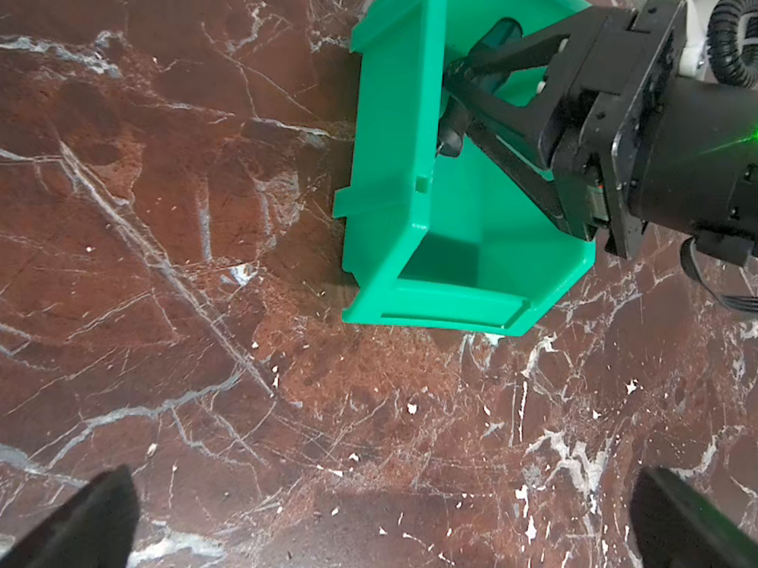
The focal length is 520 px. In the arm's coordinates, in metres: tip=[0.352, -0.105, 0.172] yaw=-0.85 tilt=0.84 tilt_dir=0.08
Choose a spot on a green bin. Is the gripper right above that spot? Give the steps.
Green bin: at (459, 258)
Where the gripper would land: (173, 390)
Offset right in the picture ≈ 0.160 m
Offset up in the picture ≈ 0.061 m
Picture right, in the arm's axes = (cos(yaw), sin(yaw)) = (cos(-0.85), sin(-0.85)) = (0.660, -0.751)
Picture up, in the arm's axes = (-sin(yaw), cos(yaw)) = (0.751, 0.660)
Move = offset right * picture right + offset up * picture up = 0.160 * (0.660, -0.751) + 0.061 * (0.751, 0.660) = (0.151, -0.080) m
New position = tip + move = (0.352, -0.105) + (0.151, -0.080) = (0.503, -0.185) m
Length of the move = sqrt(0.151^2 + (-0.080)^2) = 0.171 m
Lined up (within 0.02 m)? 0.171 >= 0.02, so no
